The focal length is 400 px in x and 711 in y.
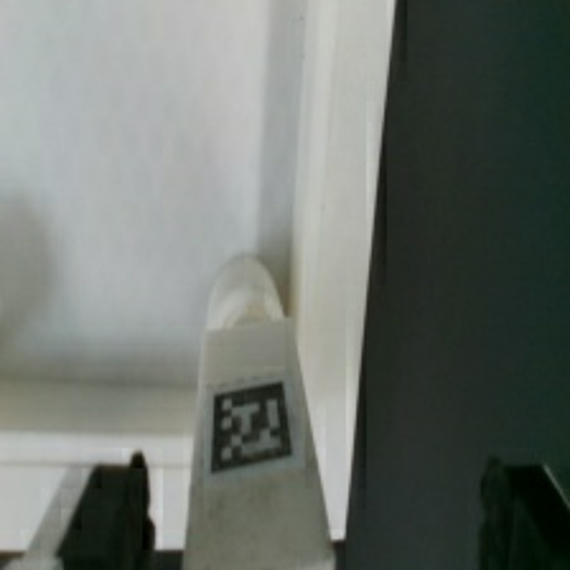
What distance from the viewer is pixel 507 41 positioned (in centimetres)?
18.1

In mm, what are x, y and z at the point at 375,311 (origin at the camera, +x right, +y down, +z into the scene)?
(41, 8, 191)

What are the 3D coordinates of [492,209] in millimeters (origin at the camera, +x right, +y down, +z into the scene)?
(97, -19, 193)

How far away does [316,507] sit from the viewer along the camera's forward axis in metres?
0.090

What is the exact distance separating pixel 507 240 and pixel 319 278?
0.104 meters

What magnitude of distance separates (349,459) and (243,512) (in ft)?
0.286

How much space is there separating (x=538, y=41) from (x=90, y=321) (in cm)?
20.9

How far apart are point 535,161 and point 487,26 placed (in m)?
0.045

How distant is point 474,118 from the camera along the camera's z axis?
184 millimetres

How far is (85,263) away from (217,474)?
9.8cm

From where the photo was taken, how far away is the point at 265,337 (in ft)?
0.431

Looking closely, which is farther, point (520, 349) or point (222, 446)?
point (520, 349)

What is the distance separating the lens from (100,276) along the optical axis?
165 mm

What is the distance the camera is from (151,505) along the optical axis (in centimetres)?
15.8

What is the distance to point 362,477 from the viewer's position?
0.668 ft

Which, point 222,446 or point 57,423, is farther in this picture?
point 57,423

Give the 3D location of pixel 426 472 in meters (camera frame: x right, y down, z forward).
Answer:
(0.071, 0.056, 0.210)

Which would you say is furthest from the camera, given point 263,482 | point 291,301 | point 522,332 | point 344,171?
point 522,332

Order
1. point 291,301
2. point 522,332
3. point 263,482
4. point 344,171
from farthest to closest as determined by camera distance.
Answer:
point 522,332, point 291,301, point 344,171, point 263,482

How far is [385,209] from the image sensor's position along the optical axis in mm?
184

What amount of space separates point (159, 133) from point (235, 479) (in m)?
0.096

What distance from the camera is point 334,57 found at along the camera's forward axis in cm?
14.2

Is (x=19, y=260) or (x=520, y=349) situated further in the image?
(x=520, y=349)
